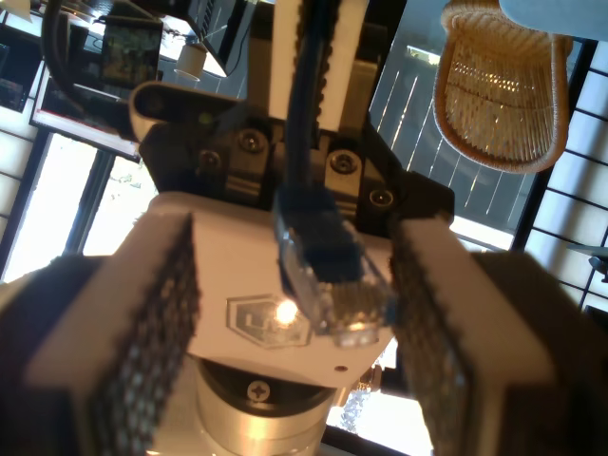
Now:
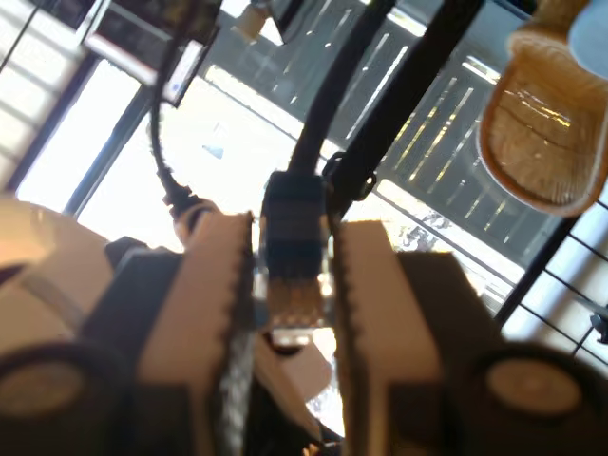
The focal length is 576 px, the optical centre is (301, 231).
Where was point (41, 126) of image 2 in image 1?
[9, 215]
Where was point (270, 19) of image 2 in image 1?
[209, 54]
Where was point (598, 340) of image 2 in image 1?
[603, 280]
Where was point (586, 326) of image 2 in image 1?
[587, 270]
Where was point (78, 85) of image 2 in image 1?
[36, 164]
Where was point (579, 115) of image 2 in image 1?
[525, 73]
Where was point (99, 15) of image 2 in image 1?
[41, 91]
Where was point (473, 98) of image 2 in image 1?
[422, 85]
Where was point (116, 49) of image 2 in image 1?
[65, 120]
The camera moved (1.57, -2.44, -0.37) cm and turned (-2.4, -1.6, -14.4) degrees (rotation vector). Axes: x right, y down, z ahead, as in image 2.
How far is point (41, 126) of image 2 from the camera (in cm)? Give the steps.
Match in image 1: (9, 215)
Lens distortion: small
Without the rotation = (9, 215) rotated by (2.4, 1.6, 14.4) degrees = (43, 122)
Disparity in y = 122 - 126 = -4 px, too small to triangulate
Depth ≈ 250.4 cm
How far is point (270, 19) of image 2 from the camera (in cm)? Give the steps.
Match in image 1: (209, 54)
Lens distortion: small
Without the rotation = (209, 54) rotated by (2.4, 1.6, 14.4) degrees = (274, 12)
Disparity in y = 12 - 19 = -7 px, too small to triangulate
Depth ≈ 196.7 cm
